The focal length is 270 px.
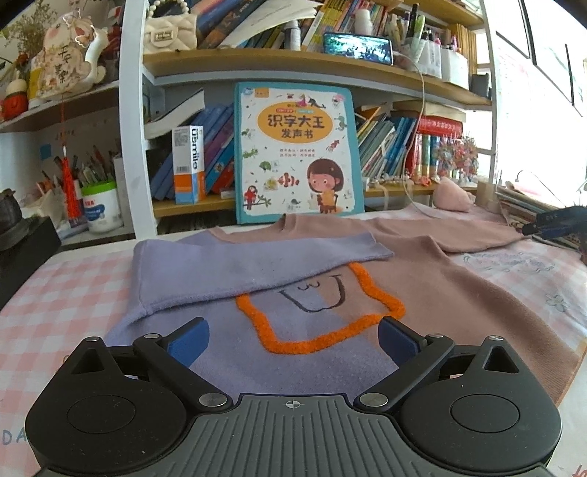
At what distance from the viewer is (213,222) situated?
1.694ft

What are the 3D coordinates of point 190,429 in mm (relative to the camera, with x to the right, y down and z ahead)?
(-23, 39, 48)

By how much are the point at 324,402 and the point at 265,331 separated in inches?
6.30

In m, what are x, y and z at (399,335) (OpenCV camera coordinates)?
(0.046, 0.036, 0.109)

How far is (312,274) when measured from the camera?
0.289 metres

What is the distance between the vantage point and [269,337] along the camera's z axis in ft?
0.679

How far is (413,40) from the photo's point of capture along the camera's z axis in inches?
17.41

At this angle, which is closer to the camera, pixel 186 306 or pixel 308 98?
pixel 186 306

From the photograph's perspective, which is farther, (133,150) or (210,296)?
(133,150)

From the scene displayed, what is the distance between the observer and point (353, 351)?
187 millimetres

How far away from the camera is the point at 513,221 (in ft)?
1.539

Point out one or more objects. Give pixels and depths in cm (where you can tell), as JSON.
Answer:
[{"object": "soft lilac-and-mauve knit sweater", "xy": [422, 294], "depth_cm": 25.8}, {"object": "pink checked table", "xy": [55, 294]}]

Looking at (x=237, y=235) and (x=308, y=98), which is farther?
(x=308, y=98)

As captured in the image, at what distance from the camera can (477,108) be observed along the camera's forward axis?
0.636 meters

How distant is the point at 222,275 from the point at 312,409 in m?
0.248

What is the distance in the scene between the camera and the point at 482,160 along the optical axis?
68.8 centimetres

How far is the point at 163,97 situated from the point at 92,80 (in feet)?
0.916

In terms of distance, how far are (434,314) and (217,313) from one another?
19.9cm
